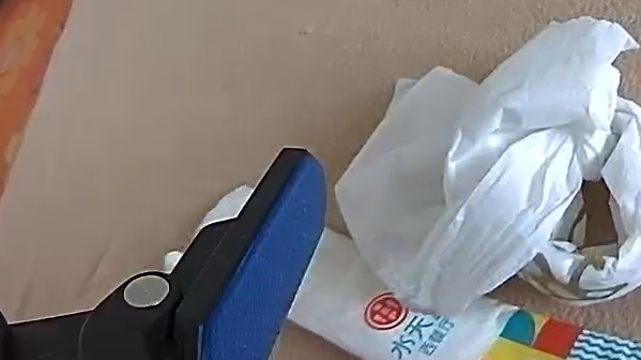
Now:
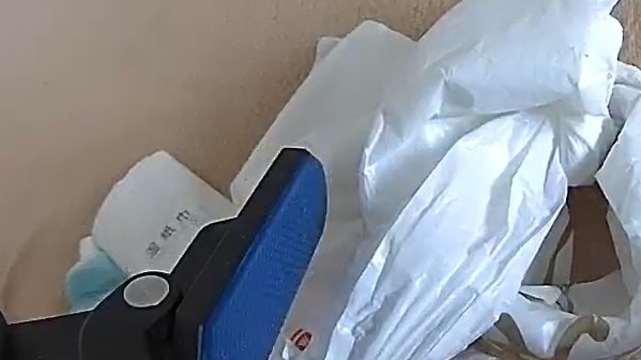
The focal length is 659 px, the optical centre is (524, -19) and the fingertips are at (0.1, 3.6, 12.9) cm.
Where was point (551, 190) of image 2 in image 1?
[571, 179]
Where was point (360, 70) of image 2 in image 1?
[434, 102]
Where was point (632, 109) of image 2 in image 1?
[626, 128]
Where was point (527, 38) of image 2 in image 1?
[557, 79]
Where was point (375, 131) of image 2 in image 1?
[455, 140]
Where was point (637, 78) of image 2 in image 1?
[630, 108]
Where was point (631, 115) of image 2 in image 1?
[625, 131]
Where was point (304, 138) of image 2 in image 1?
[389, 152]
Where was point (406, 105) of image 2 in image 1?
[476, 123]
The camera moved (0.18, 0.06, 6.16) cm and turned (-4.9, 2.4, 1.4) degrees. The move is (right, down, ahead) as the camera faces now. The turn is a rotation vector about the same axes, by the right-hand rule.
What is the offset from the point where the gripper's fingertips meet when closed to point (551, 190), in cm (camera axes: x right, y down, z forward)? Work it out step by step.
Match in image 1: (571, 179)
Lens distortion: small
Corrected for the turn = (571, 179) rotated by (4.9, -2.4, -1.4) degrees = (547, 118)
Parallax in y = 118 − 190 = -72 px
Pixels from centre = 118 − (-19) = 137 px
Depth = (focal length × move down − pixels from centre × move ahead) / parallax = (659 × 0.06 − 137 × 6.16) / (-72) = (39.54 − 843.92) / (-72) = -804.38 / (-72) = 11.2 cm
Right of the camera ≈ 0.5 cm
Down from the camera ≈ 3.7 cm
From the fingertips = (right, down, depth) − fingertips = (0.5, 3.7, 11.2) − (0.1, 3.6, 12.9) = (0.4, 0.1, -1.7) cm
If I closed now, would that point be between the fingertips? yes
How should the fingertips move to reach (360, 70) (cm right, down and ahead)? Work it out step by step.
Match in image 1: (434, 102)
Lens distortion: small
Corrected for the turn = (434, 102) rotated by (4.9, -2.4, -1.4) degrees = (409, 48)
Parallax in x = 409 − 360 = 49 px
Pixels from centre = 409 − 524 = -115 px
Depth = (focal length × move right − pixels from centre × move ahead) / parallax = (659 × 0.18 − (-115) × 6.16) / 49 = (118.62 − (-708.4)) / 49 = 827.02 / 49 = 16.9 cm
Right of the camera = (x − centre x) × depth / focal length = (360 − 524) × 16.9 / 659 = -4.2 cm
Down from the camera = (y − centre y) × depth / focal length = (70 − (-19)) × 16.9 / 659 = 2.3 cm
From the fingertips = (right, down, depth) − fingertips = (-4.2, 2.3, 16.9) − (0.1, 3.6, 12.9) = (-4.3, -1.3, 4.0) cm
If I closed now, would that point be between the fingertips? no
